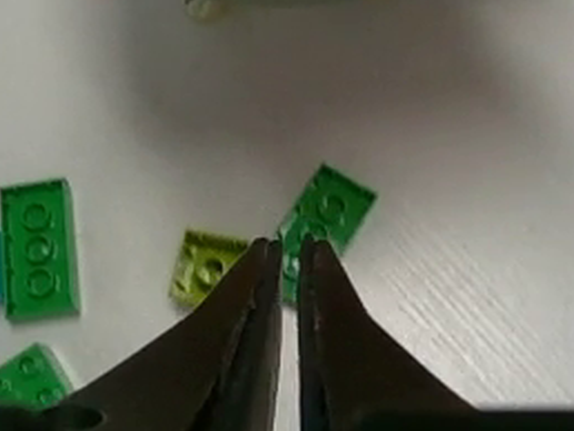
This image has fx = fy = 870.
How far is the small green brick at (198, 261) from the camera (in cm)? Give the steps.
Physical size ≈ 3.6 cm
Edges: (171, 295), (221, 235)
Apparent size = √((221 - 171)² + (295 - 235)²) = 78 px
Depth = focal length × physical size / apparent size = 870 × 3.6 / 78 = 40.2 cm
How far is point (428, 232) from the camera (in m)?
0.416
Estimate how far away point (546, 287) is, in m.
0.407
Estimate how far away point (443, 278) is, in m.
0.409
